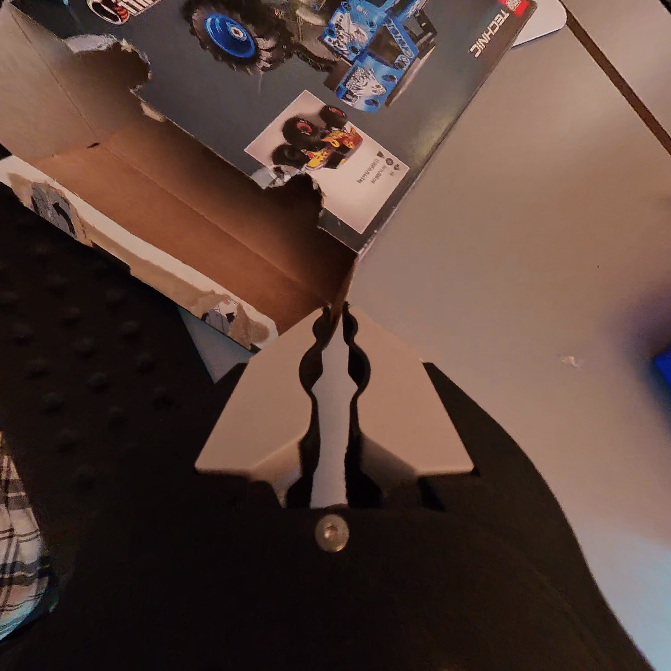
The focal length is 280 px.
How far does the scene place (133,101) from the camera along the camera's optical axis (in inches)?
6.91

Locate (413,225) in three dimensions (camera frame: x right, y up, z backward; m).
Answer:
(0.065, 0.092, -0.237)

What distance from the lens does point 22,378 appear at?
152mm

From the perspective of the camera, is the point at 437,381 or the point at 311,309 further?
the point at 311,309

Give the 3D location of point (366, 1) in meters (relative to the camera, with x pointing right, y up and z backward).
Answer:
(0.019, 0.196, -0.168)

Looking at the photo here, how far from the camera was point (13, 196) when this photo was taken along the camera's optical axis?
0.170 m

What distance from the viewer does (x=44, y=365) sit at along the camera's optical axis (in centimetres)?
15.4

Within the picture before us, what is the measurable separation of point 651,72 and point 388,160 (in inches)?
17.80

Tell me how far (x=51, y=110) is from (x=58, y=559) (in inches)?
9.19

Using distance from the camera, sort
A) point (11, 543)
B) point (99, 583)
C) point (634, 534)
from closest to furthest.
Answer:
point (99, 583), point (634, 534), point (11, 543)

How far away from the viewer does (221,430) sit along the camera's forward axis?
0.071m

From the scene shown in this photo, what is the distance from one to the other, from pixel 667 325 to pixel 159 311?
0.413 metres

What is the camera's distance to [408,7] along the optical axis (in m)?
0.175

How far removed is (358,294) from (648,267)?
28.3 cm

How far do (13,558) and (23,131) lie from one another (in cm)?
31.6

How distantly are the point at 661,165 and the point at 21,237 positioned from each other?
559 mm

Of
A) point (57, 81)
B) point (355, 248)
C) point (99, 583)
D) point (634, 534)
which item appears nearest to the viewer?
point (99, 583)

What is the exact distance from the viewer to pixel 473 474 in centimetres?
6.3

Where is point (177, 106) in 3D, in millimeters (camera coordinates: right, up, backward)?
(-70, 101, -127)

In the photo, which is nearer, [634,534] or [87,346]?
[87,346]

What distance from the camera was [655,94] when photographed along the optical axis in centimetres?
32.6

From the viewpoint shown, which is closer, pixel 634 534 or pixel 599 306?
pixel 634 534

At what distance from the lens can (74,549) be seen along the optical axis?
0.458 feet
